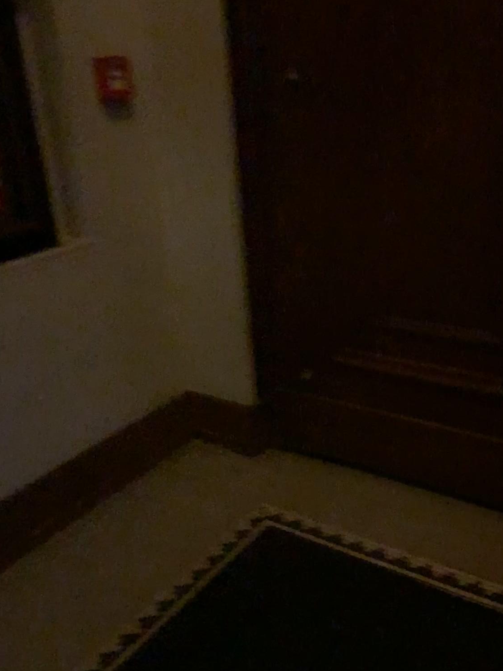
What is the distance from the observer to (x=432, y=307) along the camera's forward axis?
2.40 m

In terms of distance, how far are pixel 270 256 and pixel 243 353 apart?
1.38 ft

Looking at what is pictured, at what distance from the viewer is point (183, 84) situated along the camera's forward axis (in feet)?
8.46

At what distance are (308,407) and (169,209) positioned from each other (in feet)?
3.11

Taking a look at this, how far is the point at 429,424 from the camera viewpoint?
2.53 meters

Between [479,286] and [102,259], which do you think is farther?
[102,259]

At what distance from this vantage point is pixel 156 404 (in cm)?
299

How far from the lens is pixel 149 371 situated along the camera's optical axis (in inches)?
115

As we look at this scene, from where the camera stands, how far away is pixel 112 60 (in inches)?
98.3

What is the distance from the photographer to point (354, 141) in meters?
2.35

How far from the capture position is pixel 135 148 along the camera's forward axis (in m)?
2.64

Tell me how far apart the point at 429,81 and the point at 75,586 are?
191 cm

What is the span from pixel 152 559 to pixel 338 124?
1.57 meters

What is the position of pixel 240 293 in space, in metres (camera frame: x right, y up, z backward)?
(-0.04, 0.16, -2.77)

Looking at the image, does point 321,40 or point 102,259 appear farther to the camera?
point 102,259

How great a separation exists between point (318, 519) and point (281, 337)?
28.5 inches

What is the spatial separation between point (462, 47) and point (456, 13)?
9 cm

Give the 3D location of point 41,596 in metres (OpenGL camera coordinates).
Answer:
(-0.66, -0.82, -2.23)

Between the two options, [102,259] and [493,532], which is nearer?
[493,532]

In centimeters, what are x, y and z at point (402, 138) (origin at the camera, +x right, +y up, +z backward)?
(48, 62, -226)

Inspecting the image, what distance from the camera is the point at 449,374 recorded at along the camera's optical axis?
242cm
